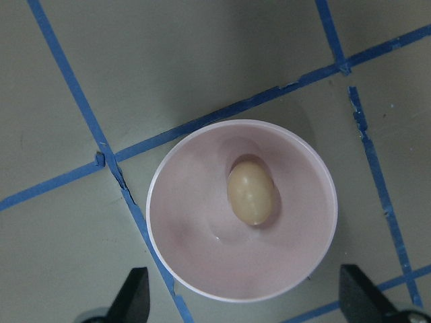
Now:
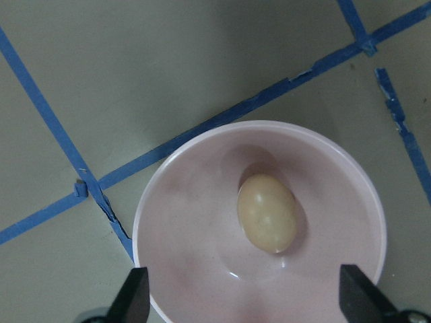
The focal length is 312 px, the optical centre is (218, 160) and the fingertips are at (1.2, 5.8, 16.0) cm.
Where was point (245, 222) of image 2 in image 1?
[233, 198]
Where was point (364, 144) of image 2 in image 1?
[333, 146]
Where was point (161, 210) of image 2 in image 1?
[168, 183]
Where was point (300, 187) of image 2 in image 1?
[279, 175]
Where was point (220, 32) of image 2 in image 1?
[228, 43]
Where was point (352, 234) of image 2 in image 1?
[314, 216]
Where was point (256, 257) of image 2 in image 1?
[238, 227]
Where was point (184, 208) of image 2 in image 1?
[185, 184]
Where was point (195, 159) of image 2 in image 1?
[199, 145]
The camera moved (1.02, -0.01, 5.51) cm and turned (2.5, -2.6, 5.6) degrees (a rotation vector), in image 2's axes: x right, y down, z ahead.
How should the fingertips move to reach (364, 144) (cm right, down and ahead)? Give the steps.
Match in image 1: (333, 146)
Lens distortion: small
With the camera's turn undone = (333, 146) rotated by (-2.5, 2.6, -5.6) degrees = (348, 147)
Disparity in x = 348 - 364 = -16 px
Pixels from centre = 348 - 218 = 130 px
Depth = (focal length * move right - pixels from centre * move ahead) / disparity = (312 * 1.02 - 130 * 5.51) / (-16) = (318.24 - 716.3) / (-16) = -398.06 / (-16) = 24.9 cm
Right of the camera = (x - centre x) * depth / focal length = (364 - 218) * 24.9 / 312 = 11.7 cm
Down from the camera = (y - centre y) * depth / focal length = (144 - 160) * 24.9 / 312 = -1.3 cm
Offset = (right, down, depth) - fingertips = (11.7, -1.3, 24.9) - (1.2, 5.8, 16.0) = (10.5, -7.1, 8.9) cm
Would the fingertips close on that exact spot? no
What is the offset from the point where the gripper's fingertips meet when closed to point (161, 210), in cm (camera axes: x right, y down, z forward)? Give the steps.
Match in image 1: (168, 183)
Lens distortion: small
With the camera's turn undone = (168, 183) rotated by (-2.5, 2.6, -5.6) degrees = (185, 201)
Disparity in x = 185 - 161 = 24 px
Pixels from centre = 185 - 218 = -33 px
Depth = (focal length * move right - pixels from centre * move ahead) / disparity = (312 * 1.02 - (-33) * 5.51) / 24 = (318.24 - (-181.83)) / 24 = 500.07 / 24 = 20.8 cm
Right of the camera = (x - centre x) * depth / focal length = (161 - 218) * 20.8 / 312 = -3.8 cm
Down from the camera = (y - centre y) * depth / focal length = (210 - 160) * 20.8 / 312 = 3.3 cm
Offset = (right, down, depth) - fingertips = (-3.8, 3.3, 20.8) - (1.2, 5.8, 16.0) = (-5.0, -2.5, 4.8) cm
Would the fingertips close on that exact spot? no
